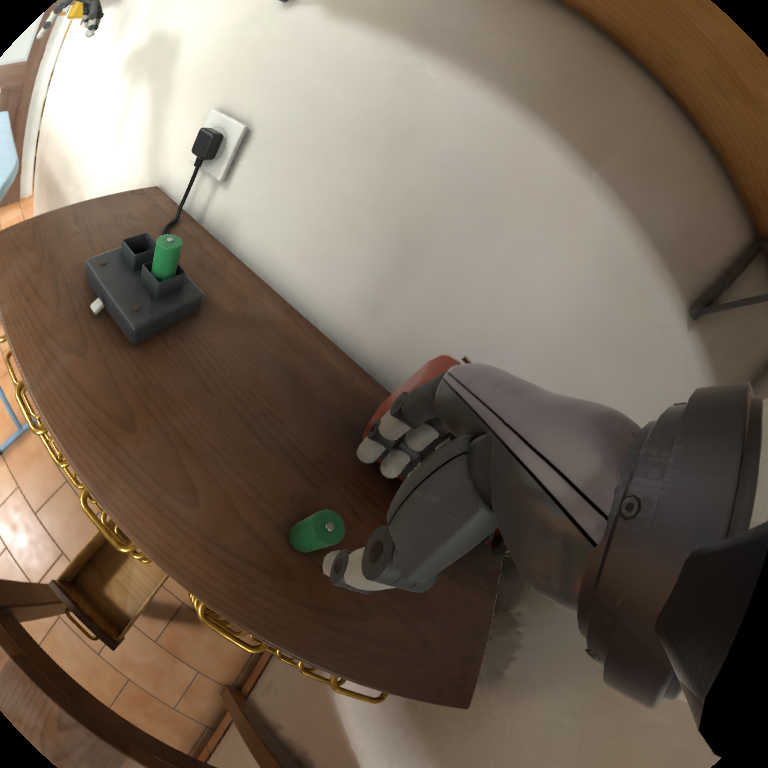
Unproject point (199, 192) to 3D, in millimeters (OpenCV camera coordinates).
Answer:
(-269, -279, 324)

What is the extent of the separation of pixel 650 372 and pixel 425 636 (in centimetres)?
36.3

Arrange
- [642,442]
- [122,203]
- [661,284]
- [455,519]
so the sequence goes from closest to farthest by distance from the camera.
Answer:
[642,442] < [455,519] < [661,284] < [122,203]

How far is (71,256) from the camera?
0.187m

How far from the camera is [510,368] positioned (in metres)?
0.317

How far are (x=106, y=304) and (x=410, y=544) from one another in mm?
313

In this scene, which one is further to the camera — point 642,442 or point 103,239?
point 103,239

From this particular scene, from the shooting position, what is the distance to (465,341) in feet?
1.052

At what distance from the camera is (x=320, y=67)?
19.6 centimetres

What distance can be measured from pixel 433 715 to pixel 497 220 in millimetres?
610

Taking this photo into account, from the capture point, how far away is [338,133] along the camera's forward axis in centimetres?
24.0

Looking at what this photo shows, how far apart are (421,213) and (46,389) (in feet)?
1.221

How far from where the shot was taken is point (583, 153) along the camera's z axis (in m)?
0.176

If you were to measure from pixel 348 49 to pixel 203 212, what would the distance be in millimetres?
297

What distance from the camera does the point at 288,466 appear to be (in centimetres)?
24.5

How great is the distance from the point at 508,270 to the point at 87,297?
0.421 metres

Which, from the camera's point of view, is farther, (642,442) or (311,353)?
(311,353)

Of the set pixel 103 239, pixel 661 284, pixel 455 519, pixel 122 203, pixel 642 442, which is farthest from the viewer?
pixel 122 203

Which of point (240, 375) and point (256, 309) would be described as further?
point (256, 309)

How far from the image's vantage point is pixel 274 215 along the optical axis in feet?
1.029

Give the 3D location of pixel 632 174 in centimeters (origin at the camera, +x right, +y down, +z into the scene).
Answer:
(23.0, -19.4, 16.5)

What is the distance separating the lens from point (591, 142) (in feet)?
0.547

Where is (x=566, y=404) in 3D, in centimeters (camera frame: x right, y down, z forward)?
(4.2, 0.5, 6.1)
